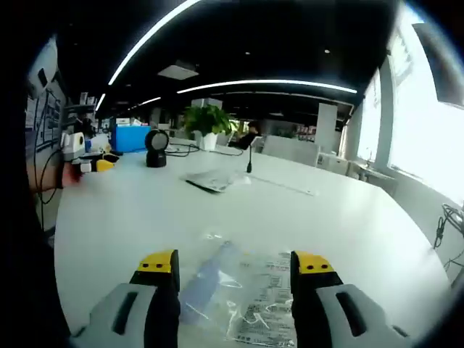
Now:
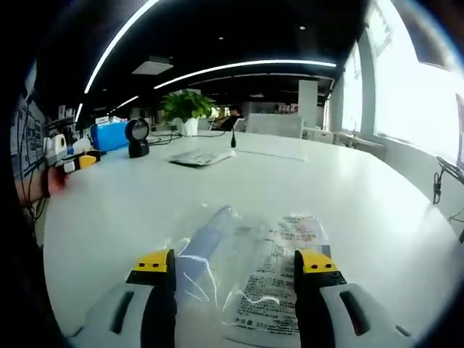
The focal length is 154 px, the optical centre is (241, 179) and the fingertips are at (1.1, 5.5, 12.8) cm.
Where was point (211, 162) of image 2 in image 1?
[225, 189]
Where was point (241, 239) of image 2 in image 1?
[242, 275]
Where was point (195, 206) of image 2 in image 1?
[203, 235]
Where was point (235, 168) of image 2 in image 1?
[247, 198]
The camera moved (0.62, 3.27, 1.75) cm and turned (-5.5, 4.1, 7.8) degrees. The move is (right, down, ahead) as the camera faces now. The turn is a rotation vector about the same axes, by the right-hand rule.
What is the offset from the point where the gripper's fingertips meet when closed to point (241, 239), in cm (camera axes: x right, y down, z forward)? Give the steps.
Match in image 1: (242, 275)
Lens distortion: too large to triangulate
Depth ≈ 13.6 cm
Right of the camera ≈ 0.0 cm
Down from the camera ≈ 5.6 cm
Offset = (right, down, depth) - fingertips = (0.0, 5.6, 13.6) - (1.1, 5.5, 12.8) = (-1.1, 0.1, 0.8) cm
Between the fingers? maybe
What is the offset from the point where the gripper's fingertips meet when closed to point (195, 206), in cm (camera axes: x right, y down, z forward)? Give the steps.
Match in image 1: (203, 235)
Lens distortion: too large to triangulate
Depth ≈ 19.7 cm
Right of the camera ≈ -6.1 cm
Down from the camera ≈ 3.7 cm
Offset = (right, down, depth) - fingertips = (-6.1, 3.7, 19.7) - (1.1, 5.5, 12.8) = (-7.2, -1.8, 6.9) cm
Between the fingers? no
